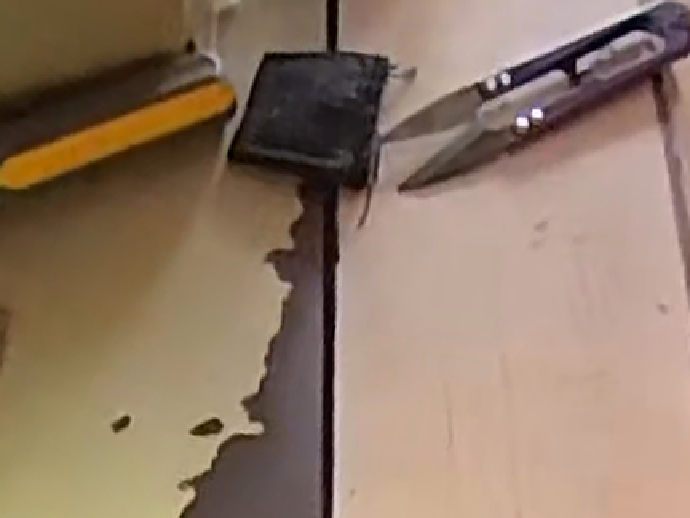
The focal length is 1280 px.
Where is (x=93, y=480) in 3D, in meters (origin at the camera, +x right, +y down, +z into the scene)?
(-0.058, 0.051, 0.313)

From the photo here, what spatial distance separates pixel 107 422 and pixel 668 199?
0.158m

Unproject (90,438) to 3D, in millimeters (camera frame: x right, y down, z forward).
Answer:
(-61, 43, 320)

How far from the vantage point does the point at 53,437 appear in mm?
320

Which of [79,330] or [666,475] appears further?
[79,330]

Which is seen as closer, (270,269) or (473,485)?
(473,485)

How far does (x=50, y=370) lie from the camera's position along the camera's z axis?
330mm

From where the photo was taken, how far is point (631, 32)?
37.3 cm

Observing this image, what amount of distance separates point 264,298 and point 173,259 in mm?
28

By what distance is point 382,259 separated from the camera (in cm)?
34.0

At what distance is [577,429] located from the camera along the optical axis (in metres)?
0.310

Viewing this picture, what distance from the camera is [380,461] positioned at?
0.310 metres

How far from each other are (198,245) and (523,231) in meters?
0.087

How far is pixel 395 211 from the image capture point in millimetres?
349

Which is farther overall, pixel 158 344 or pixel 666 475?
pixel 158 344

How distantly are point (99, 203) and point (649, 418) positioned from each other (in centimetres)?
15.7

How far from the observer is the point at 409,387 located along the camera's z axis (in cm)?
32.1

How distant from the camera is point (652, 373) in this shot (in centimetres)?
31.7

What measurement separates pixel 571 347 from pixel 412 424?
45mm

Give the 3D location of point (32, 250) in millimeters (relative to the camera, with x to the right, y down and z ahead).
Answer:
(-82, -3, 347)

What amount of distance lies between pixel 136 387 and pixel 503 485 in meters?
0.094
